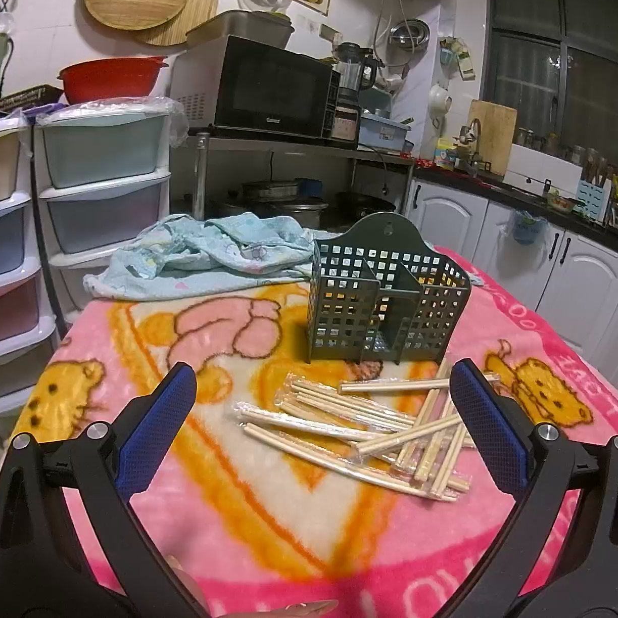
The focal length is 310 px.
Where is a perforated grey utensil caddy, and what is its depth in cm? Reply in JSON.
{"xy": [387, 297], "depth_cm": 31.6}
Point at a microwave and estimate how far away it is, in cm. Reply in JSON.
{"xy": [230, 83], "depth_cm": 64.0}
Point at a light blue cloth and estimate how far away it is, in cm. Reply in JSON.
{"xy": [182, 256], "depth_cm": 44.7}
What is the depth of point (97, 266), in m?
0.59
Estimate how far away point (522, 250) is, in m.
1.23
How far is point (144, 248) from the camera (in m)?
0.49
